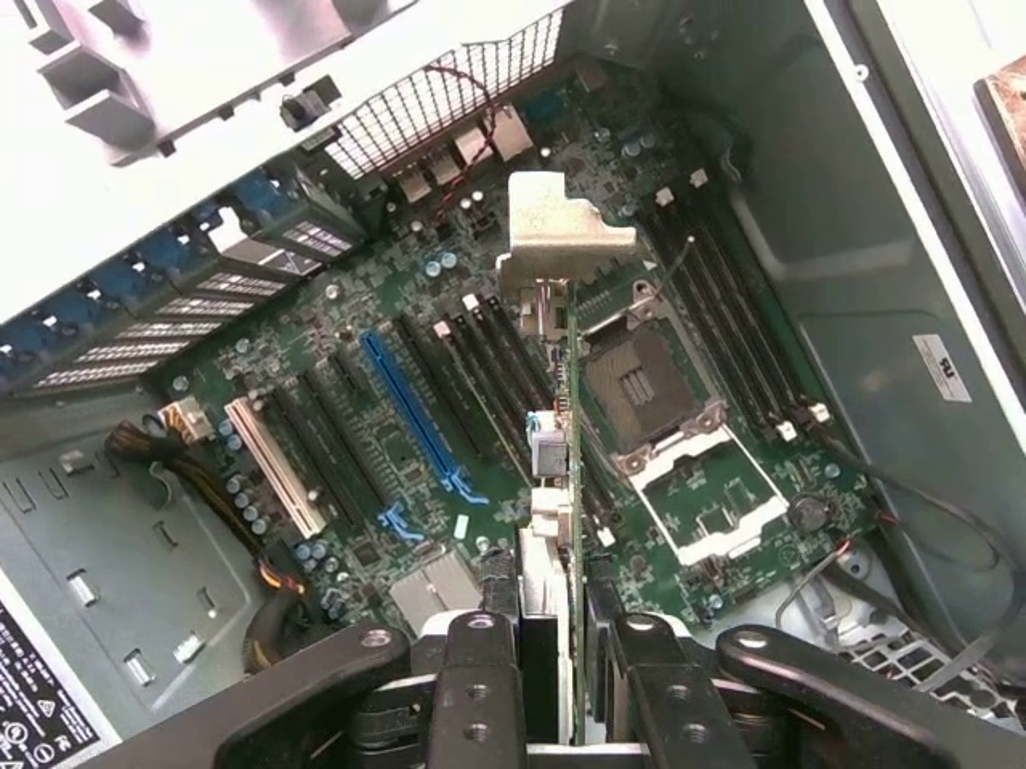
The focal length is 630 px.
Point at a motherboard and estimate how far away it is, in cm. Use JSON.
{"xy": [390, 383], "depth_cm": 34.4}
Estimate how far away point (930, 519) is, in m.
0.316
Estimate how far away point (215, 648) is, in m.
0.292
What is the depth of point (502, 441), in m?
0.323
